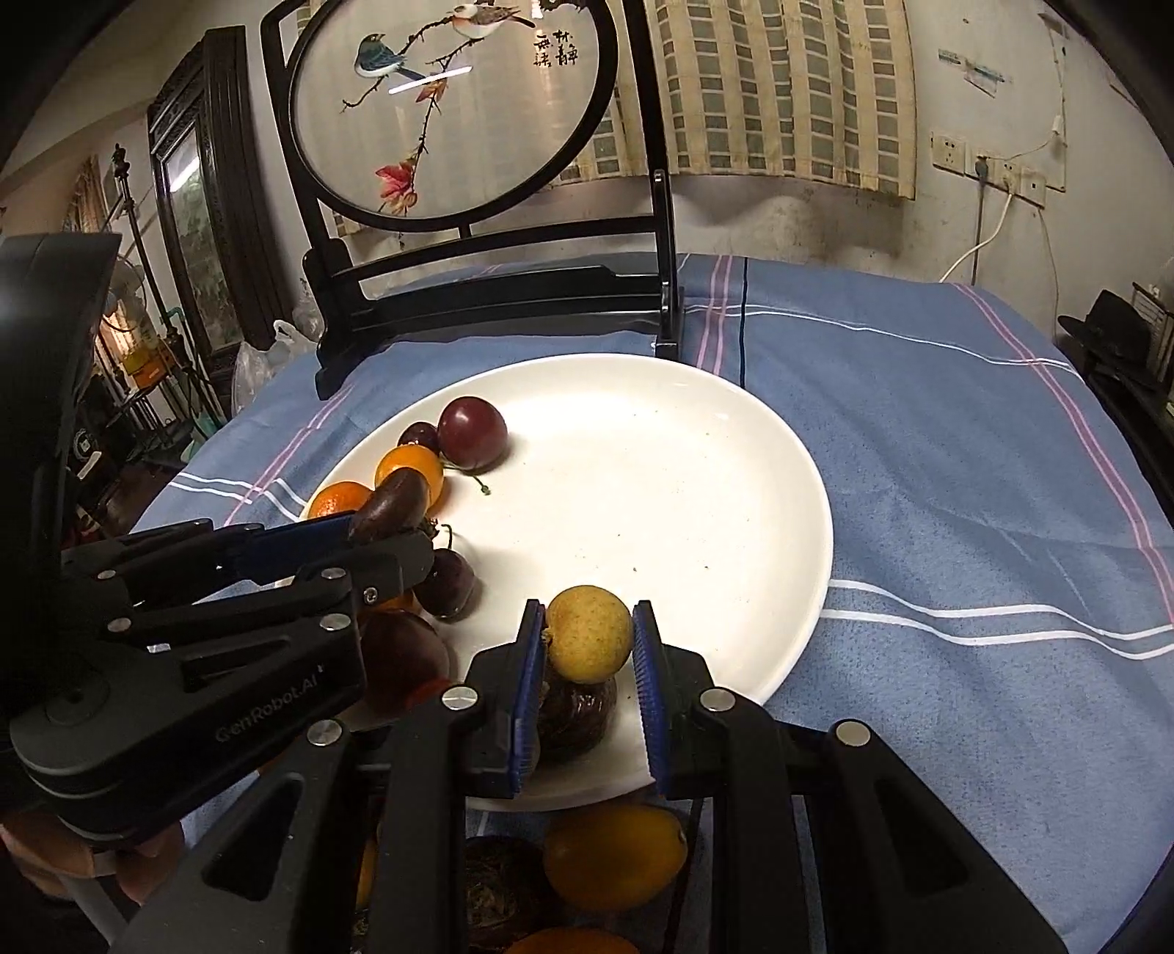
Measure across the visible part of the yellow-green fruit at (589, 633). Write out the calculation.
Physical size ≈ 2.6 cm
Endpoints: (589, 585), (589, 684)
Size in the image = 684 - 585 = 99 px
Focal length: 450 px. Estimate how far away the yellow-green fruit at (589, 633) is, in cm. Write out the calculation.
Distance from the camera = focal length · physical size / size in the image = 450 · 2.6 / 99 = 11.8 cm
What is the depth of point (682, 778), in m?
0.06
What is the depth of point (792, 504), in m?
0.18
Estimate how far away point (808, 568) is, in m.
0.15
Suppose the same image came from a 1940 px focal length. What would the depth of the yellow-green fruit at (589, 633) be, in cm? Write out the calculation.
Distance from the camera = focal length · physical size / size in the image = 1940 · 2.6 / 99 = 50.9 cm
